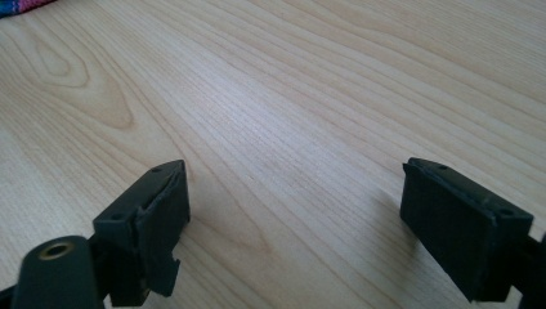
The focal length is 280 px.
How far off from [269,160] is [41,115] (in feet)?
0.35

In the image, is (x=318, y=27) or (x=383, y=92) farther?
(x=318, y=27)

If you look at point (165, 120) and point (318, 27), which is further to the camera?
point (318, 27)

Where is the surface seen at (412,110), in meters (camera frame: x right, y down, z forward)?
(0.065, -0.020, 0.129)

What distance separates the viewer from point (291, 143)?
120 mm

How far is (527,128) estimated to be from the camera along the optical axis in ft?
0.41

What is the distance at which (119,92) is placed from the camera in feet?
0.44

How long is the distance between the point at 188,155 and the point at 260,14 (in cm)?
9.6

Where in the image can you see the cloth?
[18,7]

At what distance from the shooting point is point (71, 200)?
109 mm

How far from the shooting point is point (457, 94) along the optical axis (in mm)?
133

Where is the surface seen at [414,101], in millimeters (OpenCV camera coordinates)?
(66, -25, 131)

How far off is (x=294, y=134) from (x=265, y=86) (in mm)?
30

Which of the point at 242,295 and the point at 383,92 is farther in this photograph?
the point at 383,92

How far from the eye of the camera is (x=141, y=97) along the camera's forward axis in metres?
0.13

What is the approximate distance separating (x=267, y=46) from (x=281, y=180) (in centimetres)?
7.7

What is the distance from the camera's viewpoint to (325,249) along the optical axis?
9.9 cm

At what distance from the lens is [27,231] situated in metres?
0.10
